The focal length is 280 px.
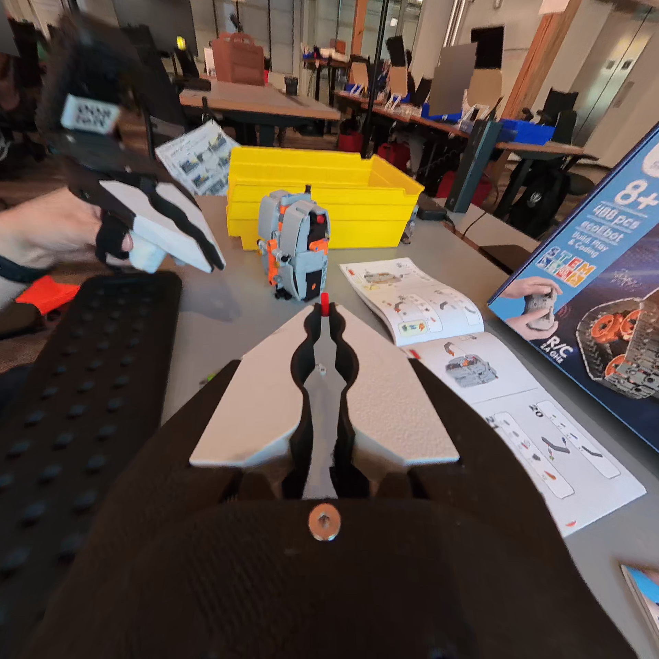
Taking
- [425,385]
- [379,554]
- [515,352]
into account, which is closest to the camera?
[379,554]

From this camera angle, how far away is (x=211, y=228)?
47.5 centimetres

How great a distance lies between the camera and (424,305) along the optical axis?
1.103 ft

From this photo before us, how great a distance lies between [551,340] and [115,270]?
0.49 m

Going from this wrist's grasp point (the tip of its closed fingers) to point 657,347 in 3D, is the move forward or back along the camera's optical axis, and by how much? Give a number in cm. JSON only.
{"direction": "forward", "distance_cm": 7.2}

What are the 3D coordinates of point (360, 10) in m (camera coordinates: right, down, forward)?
(0.535, -5.433, 4.714)

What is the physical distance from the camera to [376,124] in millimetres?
3499

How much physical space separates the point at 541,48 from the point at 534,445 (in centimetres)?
375.7

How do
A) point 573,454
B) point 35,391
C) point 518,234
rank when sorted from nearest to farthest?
point 35,391, point 573,454, point 518,234

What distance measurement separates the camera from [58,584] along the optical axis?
0.438 ft

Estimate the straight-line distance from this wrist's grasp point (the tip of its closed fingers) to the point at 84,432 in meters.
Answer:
0.19

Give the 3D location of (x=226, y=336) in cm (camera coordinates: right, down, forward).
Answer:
(-10.9, 0.7, 29.4)

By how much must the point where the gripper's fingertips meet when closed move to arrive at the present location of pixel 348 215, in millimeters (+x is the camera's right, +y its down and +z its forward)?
(31, -161, 268)

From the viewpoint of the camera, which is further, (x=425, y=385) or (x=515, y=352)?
(x=515, y=352)

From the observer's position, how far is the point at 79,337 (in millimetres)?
246

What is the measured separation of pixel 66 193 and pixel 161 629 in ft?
1.14

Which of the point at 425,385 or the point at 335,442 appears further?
the point at 335,442

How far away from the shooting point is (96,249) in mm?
256

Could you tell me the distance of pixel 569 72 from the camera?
445.4cm

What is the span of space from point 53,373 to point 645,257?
0.50 m

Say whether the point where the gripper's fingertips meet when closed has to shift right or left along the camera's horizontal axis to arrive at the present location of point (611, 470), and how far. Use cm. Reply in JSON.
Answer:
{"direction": "right", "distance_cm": 23.1}

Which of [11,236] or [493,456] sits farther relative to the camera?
[11,236]

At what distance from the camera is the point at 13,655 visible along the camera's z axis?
0.12 m

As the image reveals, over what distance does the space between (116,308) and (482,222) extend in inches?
27.68

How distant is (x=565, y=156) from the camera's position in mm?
1986

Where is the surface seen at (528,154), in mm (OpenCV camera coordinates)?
(1340, -1174, 1859)

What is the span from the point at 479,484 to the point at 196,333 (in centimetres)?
29.1
